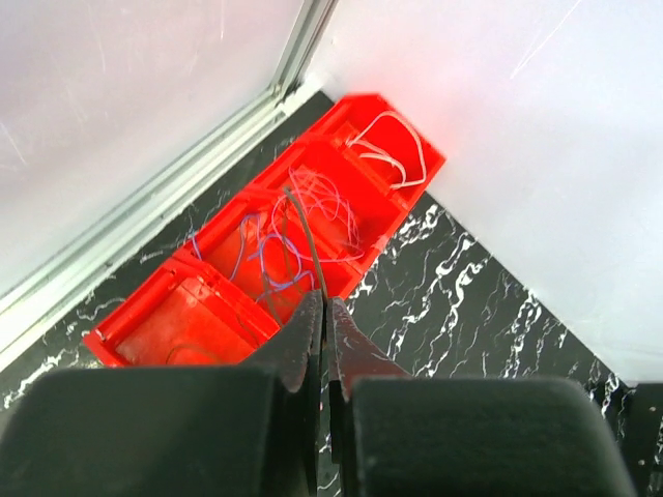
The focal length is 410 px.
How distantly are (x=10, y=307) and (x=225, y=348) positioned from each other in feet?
0.752

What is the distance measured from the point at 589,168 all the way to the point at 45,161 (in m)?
0.569

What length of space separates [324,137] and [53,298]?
370 millimetres

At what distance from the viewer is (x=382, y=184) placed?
53.5 centimetres

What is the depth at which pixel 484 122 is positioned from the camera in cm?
52.1

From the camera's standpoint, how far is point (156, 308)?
17.60 inches

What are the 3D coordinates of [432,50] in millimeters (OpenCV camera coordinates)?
(122, -248, 491)

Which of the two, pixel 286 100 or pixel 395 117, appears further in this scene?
pixel 286 100

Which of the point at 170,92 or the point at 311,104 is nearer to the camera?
the point at 170,92

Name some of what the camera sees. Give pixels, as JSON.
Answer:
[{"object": "thin dark cable", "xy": [312, 244]}]

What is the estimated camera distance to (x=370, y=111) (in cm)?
60.2

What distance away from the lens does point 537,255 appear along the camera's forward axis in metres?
0.633

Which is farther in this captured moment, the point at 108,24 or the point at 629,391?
the point at 629,391

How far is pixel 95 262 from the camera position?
18.23 inches

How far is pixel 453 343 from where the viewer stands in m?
0.604

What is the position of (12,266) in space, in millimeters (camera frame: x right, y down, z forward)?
(-331, 15, 413)

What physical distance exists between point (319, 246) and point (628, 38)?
0.365m

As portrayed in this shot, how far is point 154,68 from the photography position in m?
0.354
